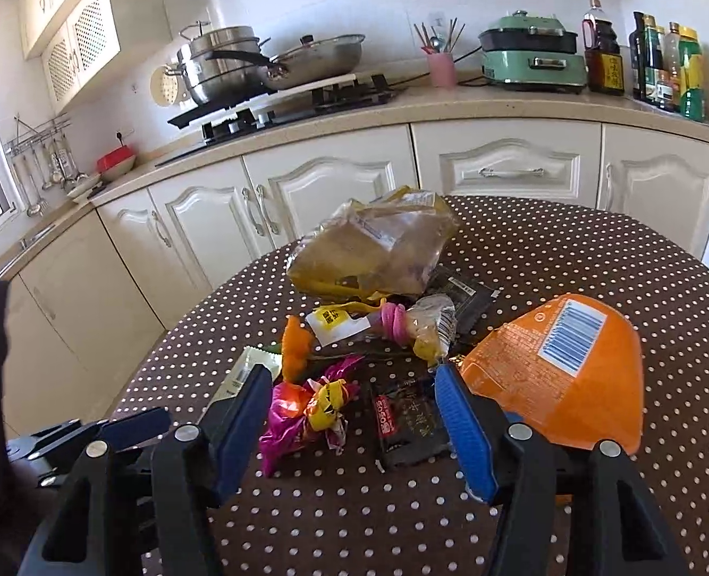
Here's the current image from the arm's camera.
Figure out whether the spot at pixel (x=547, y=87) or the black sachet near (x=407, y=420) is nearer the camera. the black sachet near (x=407, y=420)
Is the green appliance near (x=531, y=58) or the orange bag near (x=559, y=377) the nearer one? the orange bag
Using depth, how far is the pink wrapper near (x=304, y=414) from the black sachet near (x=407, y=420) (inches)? about 2.2 in
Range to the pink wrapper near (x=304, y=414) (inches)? about 6.0 in
